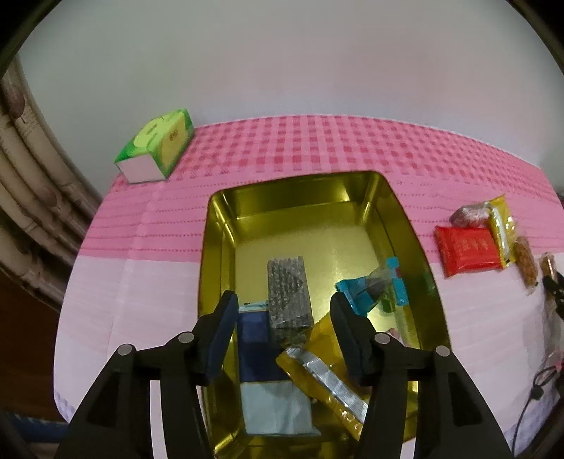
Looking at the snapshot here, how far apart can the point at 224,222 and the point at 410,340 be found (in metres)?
0.213

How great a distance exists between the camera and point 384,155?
0.276 meters

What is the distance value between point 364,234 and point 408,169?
0.141m

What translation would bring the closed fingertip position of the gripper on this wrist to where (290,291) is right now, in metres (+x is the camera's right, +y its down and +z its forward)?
(0.006, 0.000, 0.008)

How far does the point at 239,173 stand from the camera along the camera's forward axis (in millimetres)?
279

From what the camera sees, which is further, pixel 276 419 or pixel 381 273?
pixel 381 273

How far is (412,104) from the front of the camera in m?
0.298

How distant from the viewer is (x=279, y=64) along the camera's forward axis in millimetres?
273

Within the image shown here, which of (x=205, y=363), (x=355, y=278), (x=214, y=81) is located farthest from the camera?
(x=214, y=81)

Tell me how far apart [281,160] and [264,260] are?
150 mm

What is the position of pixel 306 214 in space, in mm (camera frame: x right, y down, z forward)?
(25, -25, 229)

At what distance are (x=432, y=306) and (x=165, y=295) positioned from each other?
0.802 feet

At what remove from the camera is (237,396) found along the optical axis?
133mm

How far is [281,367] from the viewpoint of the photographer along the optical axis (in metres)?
0.139

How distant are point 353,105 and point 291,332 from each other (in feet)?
1.250

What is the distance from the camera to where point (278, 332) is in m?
0.127

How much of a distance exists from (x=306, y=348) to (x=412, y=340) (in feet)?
0.321

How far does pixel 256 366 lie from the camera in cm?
14.2

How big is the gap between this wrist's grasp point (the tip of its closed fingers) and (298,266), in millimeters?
30

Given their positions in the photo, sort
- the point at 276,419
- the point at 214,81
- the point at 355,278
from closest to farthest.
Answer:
the point at 276,419, the point at 355,278, the point at 214,81

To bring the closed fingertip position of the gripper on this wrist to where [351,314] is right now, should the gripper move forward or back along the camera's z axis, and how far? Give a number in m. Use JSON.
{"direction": "back", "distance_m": 0.039}

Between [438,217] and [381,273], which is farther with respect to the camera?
[438,217]

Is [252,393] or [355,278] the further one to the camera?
[355,278]

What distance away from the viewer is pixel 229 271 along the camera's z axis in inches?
7.86

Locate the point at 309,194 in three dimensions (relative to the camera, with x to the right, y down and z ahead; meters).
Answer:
(0.028, -0.045, 0.216)

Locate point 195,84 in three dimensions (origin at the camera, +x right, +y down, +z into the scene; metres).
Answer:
(-0.157, -0.280, 0.299)

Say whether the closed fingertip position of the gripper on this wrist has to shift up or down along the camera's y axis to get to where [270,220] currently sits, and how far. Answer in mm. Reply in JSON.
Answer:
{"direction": "up", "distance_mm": 54}
